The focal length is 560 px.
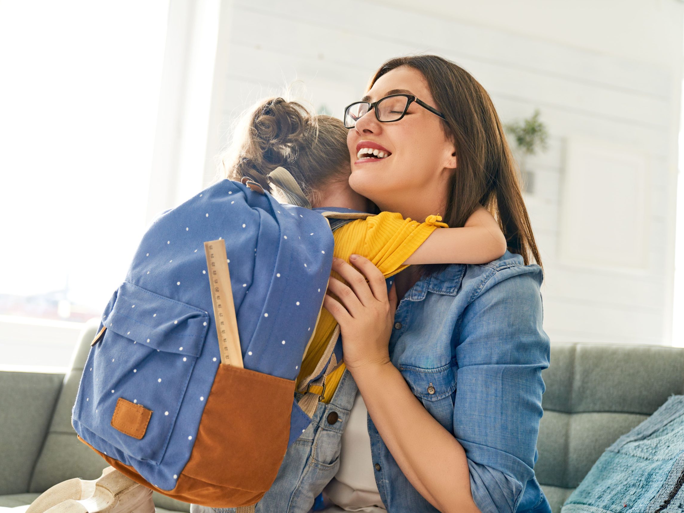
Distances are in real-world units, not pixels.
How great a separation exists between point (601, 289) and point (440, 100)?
2.53 metres

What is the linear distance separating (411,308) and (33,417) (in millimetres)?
1218

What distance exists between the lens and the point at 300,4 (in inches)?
108

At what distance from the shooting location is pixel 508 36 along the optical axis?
3154 mm

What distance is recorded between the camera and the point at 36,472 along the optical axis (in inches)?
62.3

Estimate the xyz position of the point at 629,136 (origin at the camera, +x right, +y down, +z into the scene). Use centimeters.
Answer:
(171, -71, 337)

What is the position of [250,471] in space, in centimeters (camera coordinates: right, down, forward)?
(-12, 29, 75)

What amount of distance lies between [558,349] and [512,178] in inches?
28.2

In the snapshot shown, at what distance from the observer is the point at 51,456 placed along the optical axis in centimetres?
159

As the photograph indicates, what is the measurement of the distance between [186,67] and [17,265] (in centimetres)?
127

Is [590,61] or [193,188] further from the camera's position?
[590,61]

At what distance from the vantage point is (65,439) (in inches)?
63.4

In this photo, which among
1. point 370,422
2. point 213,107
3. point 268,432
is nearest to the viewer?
point 268,432

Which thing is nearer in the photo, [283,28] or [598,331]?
[283,28]

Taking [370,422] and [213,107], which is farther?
[213,107]

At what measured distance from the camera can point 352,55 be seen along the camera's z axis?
284 centimetres

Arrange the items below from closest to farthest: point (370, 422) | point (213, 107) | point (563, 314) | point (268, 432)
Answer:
point (268, 432) < point (370, 422) < point (213, 107) < point (563, 314)

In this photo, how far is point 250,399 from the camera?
2.44ft

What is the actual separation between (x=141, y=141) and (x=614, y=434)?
2.41m

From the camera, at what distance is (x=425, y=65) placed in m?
1.15

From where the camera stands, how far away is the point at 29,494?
1.56 metres

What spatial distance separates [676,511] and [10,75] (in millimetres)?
2944

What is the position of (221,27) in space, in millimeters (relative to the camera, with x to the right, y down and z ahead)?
(-560, -1062, 2576)
